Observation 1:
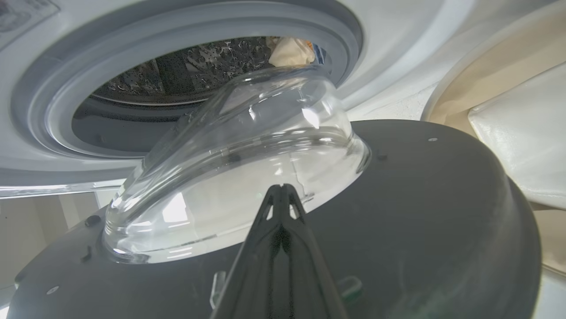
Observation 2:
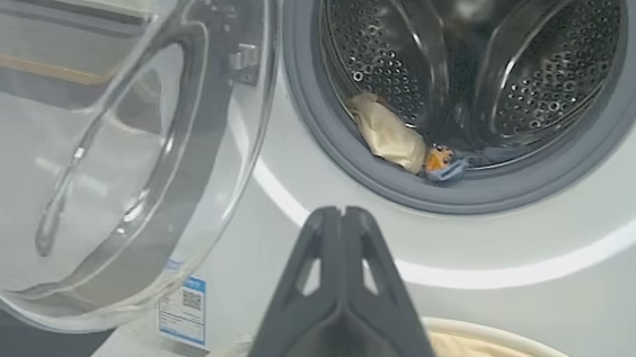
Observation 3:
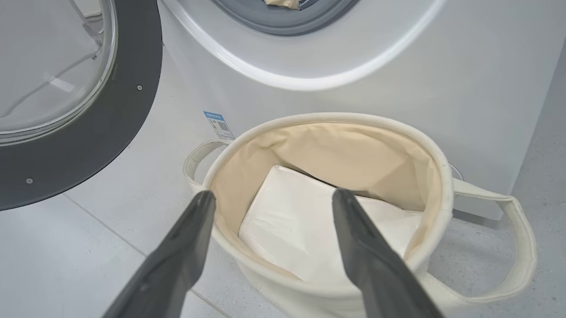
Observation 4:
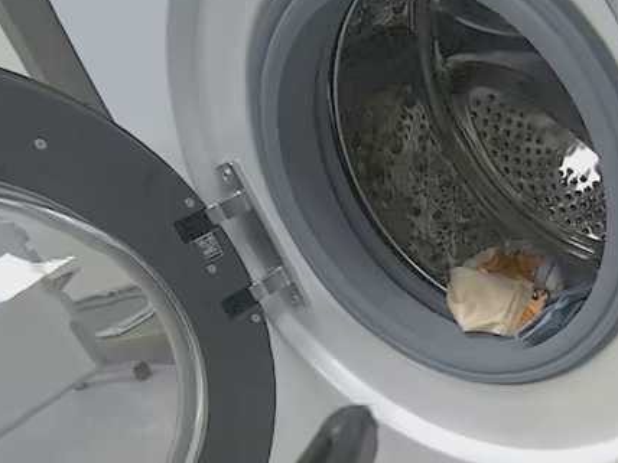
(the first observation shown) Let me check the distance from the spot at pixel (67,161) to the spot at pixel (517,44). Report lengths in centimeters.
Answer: 47.6 cm.
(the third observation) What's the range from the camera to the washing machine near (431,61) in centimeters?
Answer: 31.6 cm.
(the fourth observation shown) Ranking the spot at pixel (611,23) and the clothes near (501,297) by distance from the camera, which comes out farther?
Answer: The clothes near (501,297).
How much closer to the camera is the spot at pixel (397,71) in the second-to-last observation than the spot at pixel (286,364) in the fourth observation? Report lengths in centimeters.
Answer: 37.8 cm.
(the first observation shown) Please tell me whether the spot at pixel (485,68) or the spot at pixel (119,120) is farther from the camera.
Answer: The spot at pixel (119,120).
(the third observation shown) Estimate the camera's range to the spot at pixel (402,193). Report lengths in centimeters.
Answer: 42.5 cm.
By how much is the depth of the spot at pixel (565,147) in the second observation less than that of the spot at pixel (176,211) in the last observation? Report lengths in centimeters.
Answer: 12.3 cm.
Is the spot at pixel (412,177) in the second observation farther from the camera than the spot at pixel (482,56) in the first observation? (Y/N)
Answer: Y.
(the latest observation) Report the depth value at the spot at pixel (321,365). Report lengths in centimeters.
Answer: 68.7 cm.
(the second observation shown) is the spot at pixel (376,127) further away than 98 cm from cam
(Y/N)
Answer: N.
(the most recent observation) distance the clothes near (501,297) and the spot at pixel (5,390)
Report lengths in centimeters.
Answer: 37.1 cm.
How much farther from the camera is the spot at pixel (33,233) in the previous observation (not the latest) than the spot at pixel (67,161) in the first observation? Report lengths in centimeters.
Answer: 54.9 cm.
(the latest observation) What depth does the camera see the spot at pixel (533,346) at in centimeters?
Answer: 52.3 cm.
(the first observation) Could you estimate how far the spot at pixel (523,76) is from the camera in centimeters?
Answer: 22.9 cm.
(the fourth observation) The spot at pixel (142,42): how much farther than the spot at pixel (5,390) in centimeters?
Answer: 9.1 cm.
